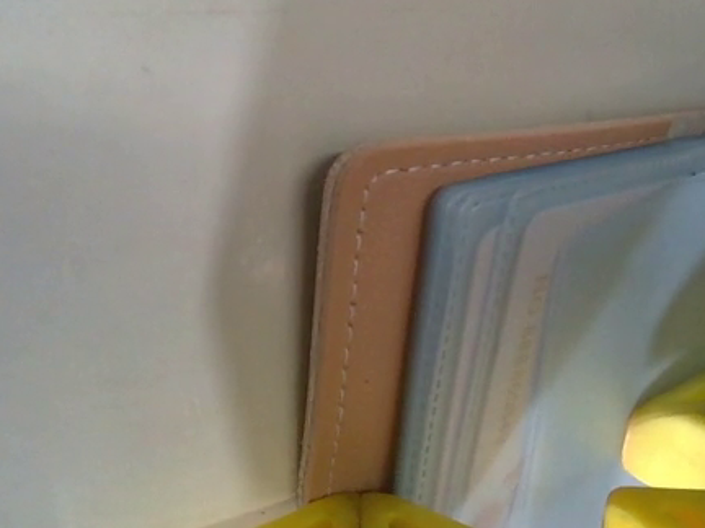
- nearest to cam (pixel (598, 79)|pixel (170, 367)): pixel (170, 367)
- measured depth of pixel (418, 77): 71mm
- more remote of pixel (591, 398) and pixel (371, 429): pixel (591, 398)
